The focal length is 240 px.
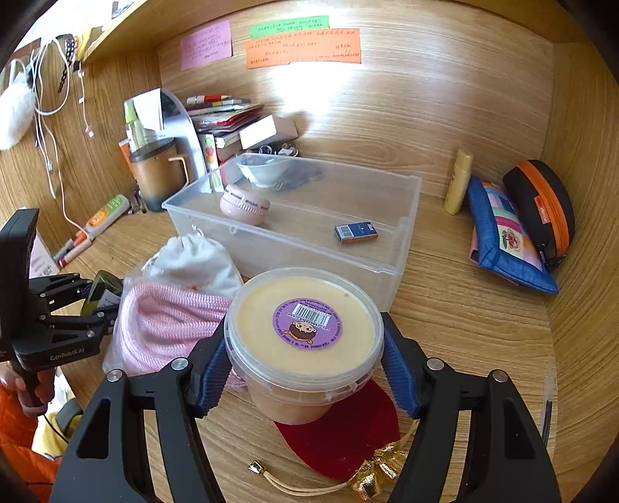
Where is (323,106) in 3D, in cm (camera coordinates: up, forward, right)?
(25.4, 34.3, 3.0)

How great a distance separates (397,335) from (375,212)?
23.4cm

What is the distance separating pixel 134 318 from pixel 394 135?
40.6 cm

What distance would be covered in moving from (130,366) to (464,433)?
253 mm

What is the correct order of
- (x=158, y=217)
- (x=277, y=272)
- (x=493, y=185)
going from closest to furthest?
(x=277, y=272), (x=493, y=185), (x=158, y=217)

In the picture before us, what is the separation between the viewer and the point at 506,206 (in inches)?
8.72

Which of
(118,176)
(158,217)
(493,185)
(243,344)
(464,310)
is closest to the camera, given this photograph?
(243,344)

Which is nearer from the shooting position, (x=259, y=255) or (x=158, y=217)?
(x=259, y=255)

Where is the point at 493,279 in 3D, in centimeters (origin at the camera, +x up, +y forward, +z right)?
(-2.7, 22.6, 23.0)

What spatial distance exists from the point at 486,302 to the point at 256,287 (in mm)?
244

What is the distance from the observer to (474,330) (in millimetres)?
184

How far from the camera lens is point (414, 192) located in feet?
0.72

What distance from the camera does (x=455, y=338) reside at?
7.15 inches

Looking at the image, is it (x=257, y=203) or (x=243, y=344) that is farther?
(x=257, y=203)

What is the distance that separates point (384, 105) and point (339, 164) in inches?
5.82

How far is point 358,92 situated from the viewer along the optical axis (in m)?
0.31

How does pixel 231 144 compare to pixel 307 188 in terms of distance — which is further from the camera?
pixel 231 144

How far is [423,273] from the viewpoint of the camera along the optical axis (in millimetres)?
244

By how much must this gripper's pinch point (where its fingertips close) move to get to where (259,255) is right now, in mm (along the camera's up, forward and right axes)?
(38, 78, -42)

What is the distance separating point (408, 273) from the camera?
245 mm

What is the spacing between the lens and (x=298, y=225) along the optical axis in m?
0.31

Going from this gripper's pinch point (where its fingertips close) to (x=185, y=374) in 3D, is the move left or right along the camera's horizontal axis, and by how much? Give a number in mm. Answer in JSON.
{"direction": "left", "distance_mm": 42}

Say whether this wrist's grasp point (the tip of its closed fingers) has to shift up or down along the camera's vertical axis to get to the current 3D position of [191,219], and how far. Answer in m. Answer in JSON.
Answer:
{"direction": "up", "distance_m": 0.075}

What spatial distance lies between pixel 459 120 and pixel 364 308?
349 mm

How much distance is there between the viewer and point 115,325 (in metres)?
0.14

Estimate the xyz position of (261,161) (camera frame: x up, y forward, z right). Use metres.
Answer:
(0.144, 0.336, -0.066)

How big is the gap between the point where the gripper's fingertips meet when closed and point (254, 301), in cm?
3.9
